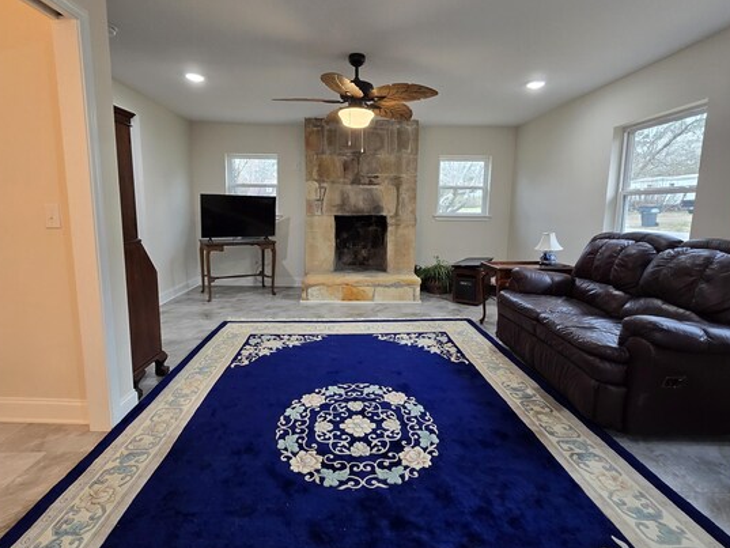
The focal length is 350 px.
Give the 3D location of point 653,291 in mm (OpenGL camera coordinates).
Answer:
(2007, -116, -2529)

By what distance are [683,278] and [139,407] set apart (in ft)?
11.6

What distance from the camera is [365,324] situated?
3789 millimetres

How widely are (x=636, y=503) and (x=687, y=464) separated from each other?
528 millimetres

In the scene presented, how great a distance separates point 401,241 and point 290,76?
2.73 m

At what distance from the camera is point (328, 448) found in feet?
6.06

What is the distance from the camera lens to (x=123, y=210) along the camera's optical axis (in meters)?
2.11

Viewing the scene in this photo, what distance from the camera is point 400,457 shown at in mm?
1807

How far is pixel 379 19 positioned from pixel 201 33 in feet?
4.35

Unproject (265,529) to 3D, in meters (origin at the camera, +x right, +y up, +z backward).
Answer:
(-0.39, -0.99, -1.38)

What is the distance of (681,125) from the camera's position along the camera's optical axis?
303 centimetres

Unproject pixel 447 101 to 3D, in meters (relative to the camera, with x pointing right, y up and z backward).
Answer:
(0.98, 2.08, -4.11)

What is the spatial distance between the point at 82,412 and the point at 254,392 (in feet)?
3.19

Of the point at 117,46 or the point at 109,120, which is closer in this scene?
the point at 109,120

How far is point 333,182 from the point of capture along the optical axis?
16.4 feet

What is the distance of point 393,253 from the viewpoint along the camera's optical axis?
17.2 feet

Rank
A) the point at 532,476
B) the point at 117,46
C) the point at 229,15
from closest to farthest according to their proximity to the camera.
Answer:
the point at 532,476, the point at 229,15, the point at 117,46

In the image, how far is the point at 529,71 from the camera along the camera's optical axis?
10.6 ft

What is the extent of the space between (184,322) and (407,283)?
9.14 ft

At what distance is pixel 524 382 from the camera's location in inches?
102

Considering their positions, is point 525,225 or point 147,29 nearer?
point 147,29

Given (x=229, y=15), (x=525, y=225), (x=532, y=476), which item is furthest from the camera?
(x=525, y=225)

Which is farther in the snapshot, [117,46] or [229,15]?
[117,46]
